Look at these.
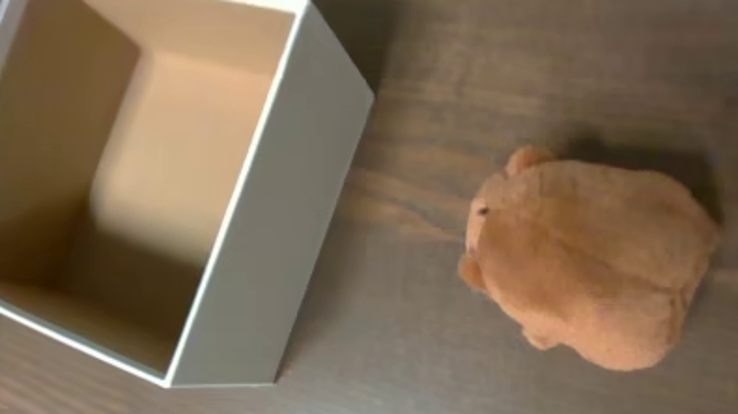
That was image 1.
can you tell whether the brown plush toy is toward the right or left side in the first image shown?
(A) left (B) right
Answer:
B
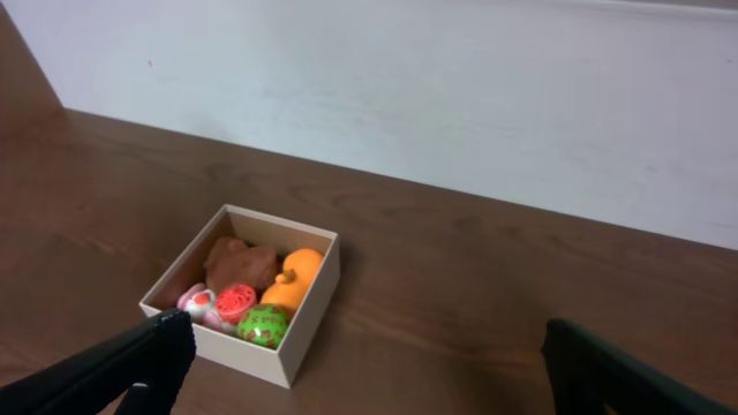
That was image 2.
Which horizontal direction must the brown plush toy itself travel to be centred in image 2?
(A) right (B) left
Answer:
A
